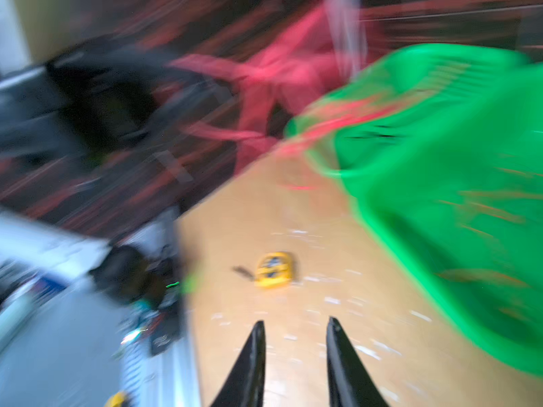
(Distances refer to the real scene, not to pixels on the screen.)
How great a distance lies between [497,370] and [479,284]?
84mm

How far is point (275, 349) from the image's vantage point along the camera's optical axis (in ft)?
1.11

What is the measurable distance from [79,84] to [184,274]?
0.44 metres

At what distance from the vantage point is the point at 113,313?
55.7 centimetres

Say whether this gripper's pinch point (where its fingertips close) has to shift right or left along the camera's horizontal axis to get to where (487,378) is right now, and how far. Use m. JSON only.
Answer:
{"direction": "right", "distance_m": 0.212}

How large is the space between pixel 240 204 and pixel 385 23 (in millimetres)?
582

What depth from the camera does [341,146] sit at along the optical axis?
54.6 cm

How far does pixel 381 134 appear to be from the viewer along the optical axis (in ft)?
1.66

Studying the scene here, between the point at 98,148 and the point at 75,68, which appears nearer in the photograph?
the point at 75,68

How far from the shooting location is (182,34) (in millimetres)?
561

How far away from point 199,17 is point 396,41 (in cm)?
49.8

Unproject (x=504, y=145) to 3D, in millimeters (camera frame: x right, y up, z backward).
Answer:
(383, 89, -335)

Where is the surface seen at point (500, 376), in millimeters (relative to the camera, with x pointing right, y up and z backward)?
(232, -164, -209)

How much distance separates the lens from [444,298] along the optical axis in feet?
0.63

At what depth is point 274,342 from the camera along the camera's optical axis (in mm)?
344

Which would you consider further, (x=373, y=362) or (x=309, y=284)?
(x=309, y=284)

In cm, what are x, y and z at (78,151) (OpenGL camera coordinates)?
(-13.0, 3.3, -16.8)

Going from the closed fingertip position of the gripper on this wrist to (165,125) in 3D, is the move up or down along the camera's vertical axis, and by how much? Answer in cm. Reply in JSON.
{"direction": "up", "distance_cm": 10.6}

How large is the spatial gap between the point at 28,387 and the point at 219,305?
0.46 meters

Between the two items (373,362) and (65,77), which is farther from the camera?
(373,362)

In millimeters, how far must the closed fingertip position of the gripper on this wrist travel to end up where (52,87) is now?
180

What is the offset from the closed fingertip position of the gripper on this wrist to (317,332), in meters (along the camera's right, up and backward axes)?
(0.059, -0.124, -0.228)

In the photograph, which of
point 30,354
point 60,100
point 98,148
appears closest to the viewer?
point 60,100

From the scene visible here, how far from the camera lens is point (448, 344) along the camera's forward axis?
24.3 centimetres

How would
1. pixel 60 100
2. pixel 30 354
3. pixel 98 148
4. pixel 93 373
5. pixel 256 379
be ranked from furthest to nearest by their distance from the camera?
pixel 30 354 > pixel 93 373 > pixel 98 148 > pixel 60 100 > pixel 256 379

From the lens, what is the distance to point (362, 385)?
6.4 centimetres

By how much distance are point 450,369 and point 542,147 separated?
1.143 feet
